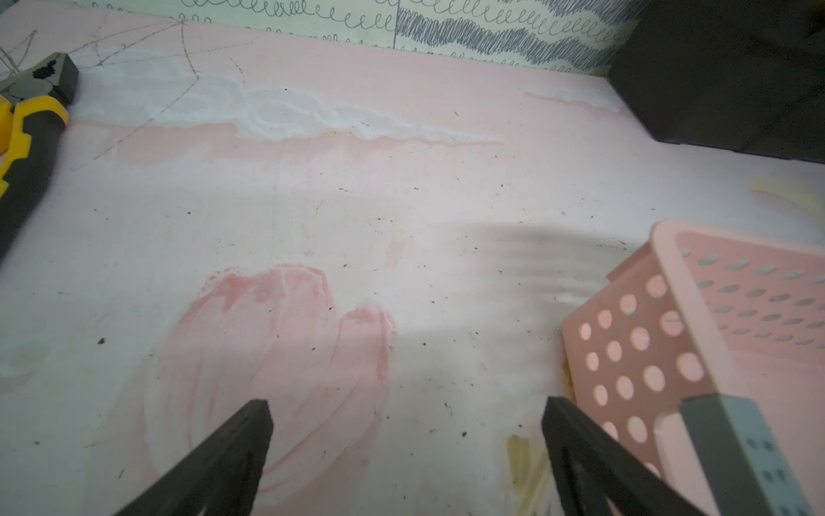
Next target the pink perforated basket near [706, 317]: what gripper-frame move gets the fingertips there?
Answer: 93 mm right; 30 mm up; 9 mm forward
